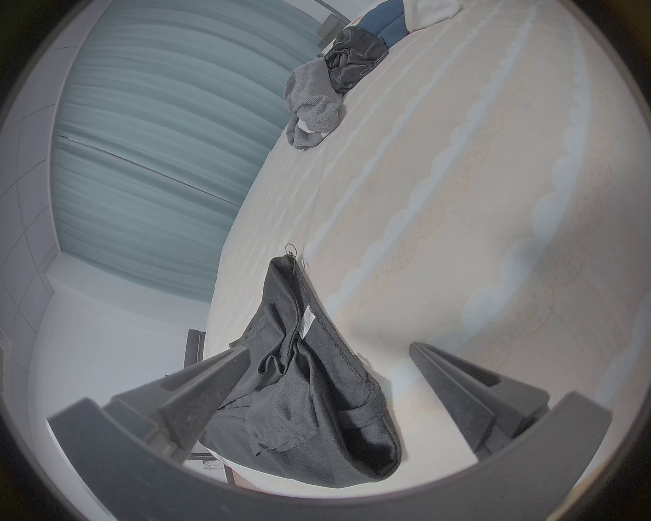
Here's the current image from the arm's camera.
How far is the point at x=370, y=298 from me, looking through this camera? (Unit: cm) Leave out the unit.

12.0

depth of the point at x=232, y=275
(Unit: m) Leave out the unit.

0.595

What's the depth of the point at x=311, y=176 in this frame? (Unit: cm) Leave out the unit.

27.2

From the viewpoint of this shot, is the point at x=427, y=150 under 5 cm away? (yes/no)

No.

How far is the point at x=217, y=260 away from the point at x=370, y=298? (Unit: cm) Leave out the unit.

215.1

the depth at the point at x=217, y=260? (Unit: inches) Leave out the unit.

72.6

